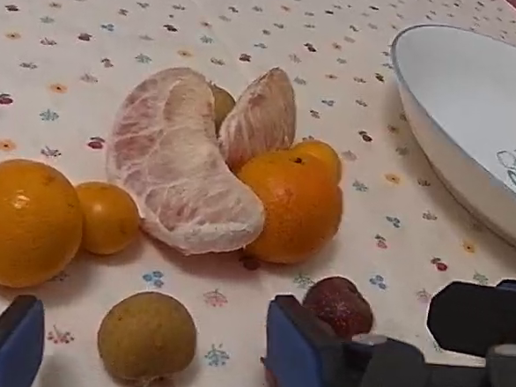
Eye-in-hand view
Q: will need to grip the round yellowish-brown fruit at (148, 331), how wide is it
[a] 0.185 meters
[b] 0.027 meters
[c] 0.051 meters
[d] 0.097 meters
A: [b]
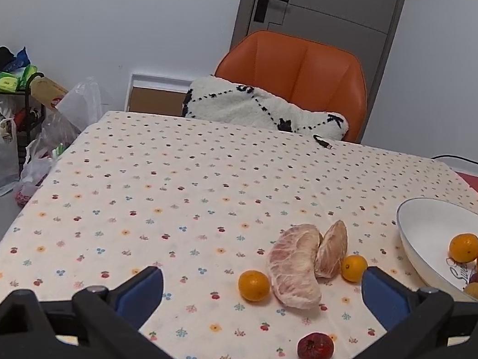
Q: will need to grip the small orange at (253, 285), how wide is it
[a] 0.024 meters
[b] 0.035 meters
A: [a]
